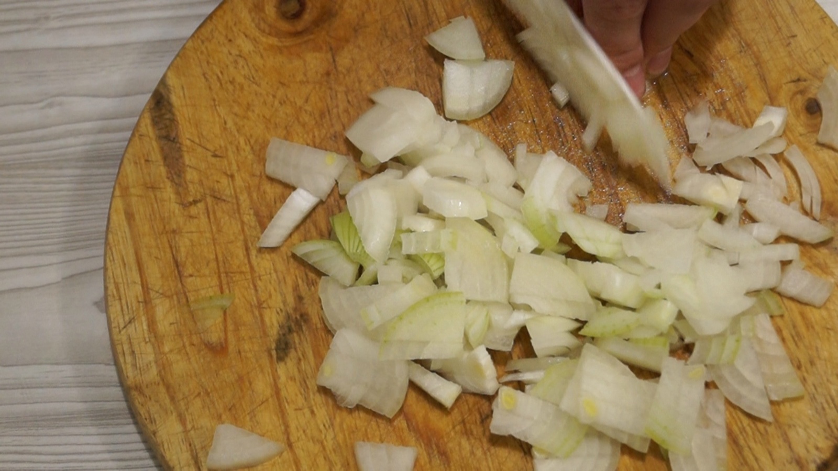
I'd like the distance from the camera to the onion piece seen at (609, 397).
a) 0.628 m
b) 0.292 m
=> b
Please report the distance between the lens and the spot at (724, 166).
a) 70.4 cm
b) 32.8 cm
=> b
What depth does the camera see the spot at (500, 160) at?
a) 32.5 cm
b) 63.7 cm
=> a
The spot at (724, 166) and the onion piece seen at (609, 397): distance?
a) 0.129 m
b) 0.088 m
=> b
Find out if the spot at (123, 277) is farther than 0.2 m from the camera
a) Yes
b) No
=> a
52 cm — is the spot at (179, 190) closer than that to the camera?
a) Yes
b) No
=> a
